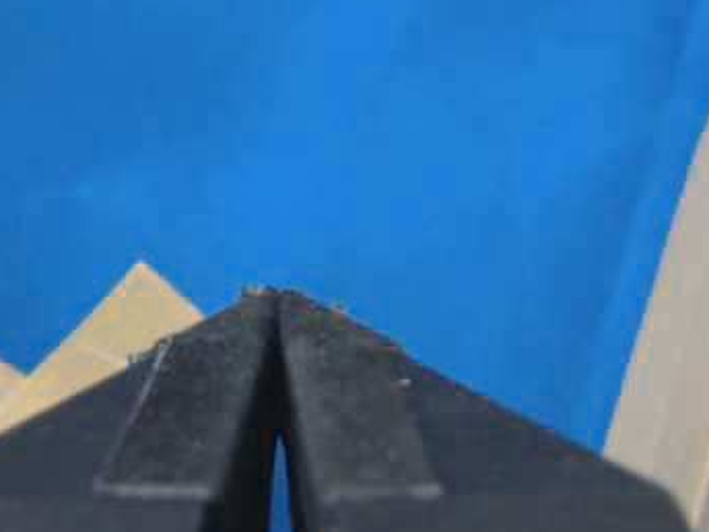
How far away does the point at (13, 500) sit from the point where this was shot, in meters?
0.094
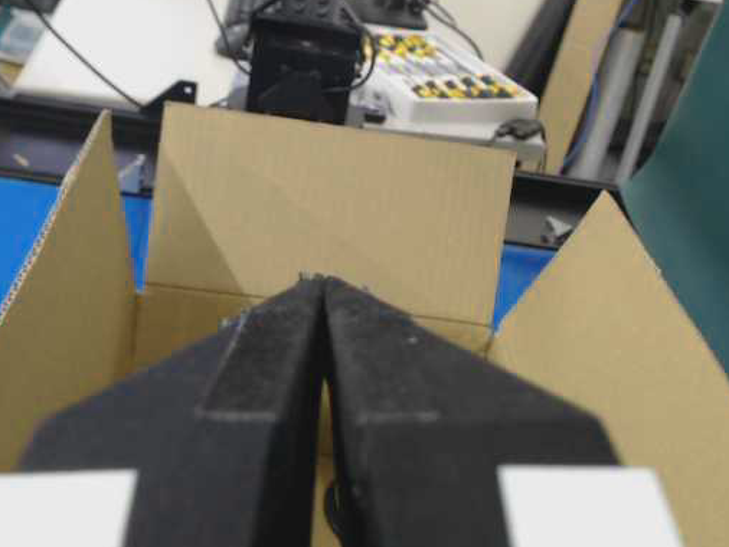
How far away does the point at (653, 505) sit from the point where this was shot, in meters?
0.081
